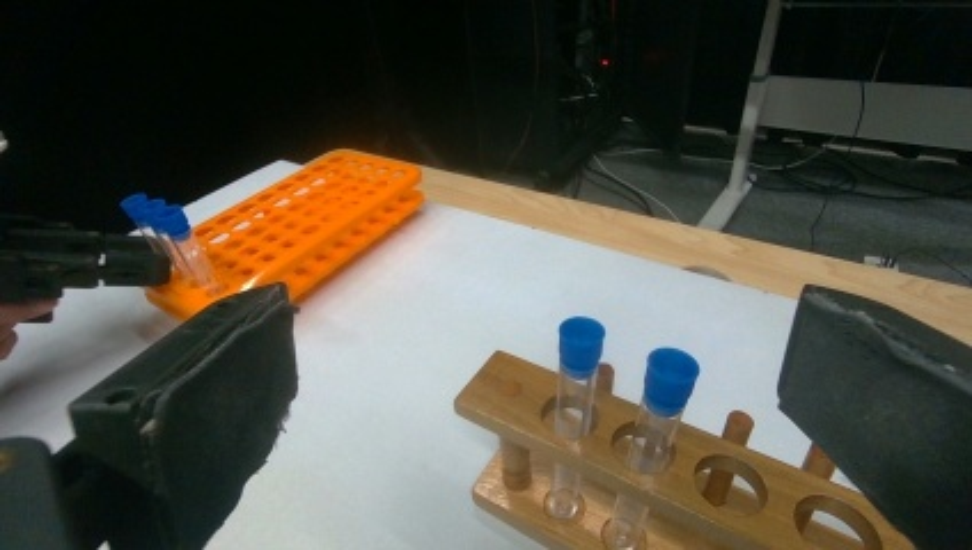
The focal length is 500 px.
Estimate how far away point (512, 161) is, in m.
1.67
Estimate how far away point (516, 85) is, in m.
1.51
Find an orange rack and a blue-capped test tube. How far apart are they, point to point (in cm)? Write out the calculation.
Orange rack: pixel (280, 239), depth: about 40.5 cm
Blue-capped test tube: pixel (581, 331), depth: about 17.8 cm
Gap in the image plane: about 20.6 cm
Depth gap = 40.5 - 17.8 = 22.7 cm
Distance = sqrt(gap in the image plane^2 + depth gap^2) = sqrt(20.6^2 + 22.7^2) = 30.7 cm
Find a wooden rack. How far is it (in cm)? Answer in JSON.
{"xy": [702, 507], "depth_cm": 16.2}
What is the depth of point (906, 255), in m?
1.33
